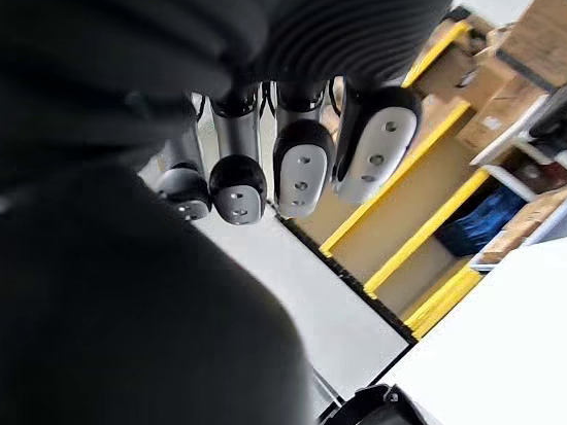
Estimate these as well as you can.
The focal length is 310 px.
The z-distance from the camera to the spot at [167, 389] is 1.6 in.
Comparing the spot at [177, 20] and the spot at [252, 133], the more distant object is the spot at [252, 133].
The camera depth at the spot at [191, 29] is 1.9 in.
